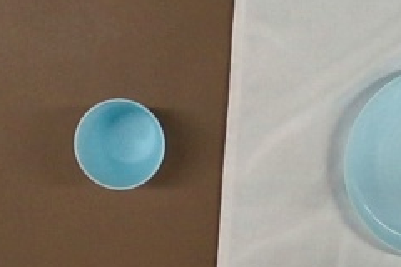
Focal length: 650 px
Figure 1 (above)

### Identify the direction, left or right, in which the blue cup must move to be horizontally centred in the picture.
right

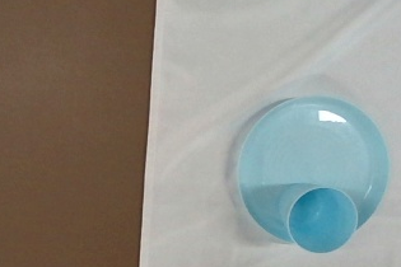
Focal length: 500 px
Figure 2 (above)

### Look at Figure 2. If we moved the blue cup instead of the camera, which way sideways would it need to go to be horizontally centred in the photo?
left

